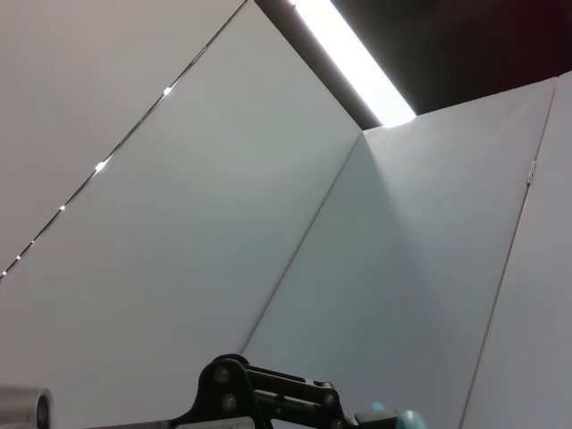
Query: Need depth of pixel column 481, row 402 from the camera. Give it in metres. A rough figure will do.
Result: From the lens, pixel column 481, row 402 is about 0.58 m away.
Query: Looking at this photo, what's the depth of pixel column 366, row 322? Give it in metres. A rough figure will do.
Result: The distance between the lens and pixel column 366, row 322 is 0.78 m.
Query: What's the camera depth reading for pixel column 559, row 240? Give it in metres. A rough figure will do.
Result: The camera sees pixel column 559, row 240 at a depth of 0.65 m.
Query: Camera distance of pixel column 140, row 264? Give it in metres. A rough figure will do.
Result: The picture puts pixel column 140, row 264 at a depth of 0.84 m.
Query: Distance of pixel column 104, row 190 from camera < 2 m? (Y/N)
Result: Y
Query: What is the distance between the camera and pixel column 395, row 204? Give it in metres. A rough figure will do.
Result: Seen from the camera, pixel column 395, row 204 lies at a depth of 0.93 m.
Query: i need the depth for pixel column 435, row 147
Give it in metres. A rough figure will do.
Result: Measured from the camera, pixel column 435, row 147 is 0.97 m away.
